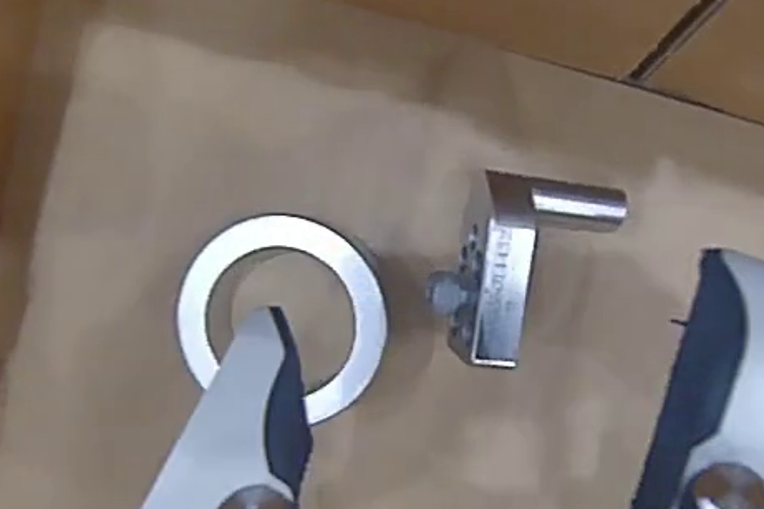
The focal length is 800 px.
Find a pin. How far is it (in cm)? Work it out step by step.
Pixel: (507, 251)
Opposite edges: (448, 338), (563, 182)
Span in the image = √((563 - 448)² + (338 - 182)²) = 194 px
Real span ≈ 4.4 cm
Depth = focal length × real span / span in the image = 800 × 4.4 / 194 = 18.1 cm
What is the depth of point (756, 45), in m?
0.123
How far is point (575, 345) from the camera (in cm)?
19.2
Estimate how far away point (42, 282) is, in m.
0.201
